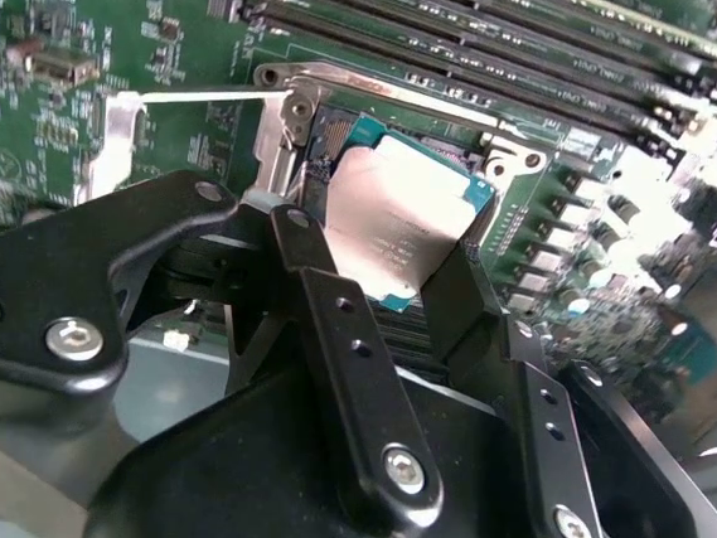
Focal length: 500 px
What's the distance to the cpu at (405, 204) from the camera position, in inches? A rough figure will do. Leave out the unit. 6
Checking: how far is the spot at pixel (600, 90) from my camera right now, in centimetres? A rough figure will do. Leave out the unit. 16
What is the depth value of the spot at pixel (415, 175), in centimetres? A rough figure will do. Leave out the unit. 14
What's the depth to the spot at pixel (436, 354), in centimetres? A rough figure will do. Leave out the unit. 14
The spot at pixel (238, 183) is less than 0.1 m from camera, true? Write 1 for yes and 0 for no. 0
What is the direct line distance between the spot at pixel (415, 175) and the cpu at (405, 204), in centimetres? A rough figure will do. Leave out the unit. 1
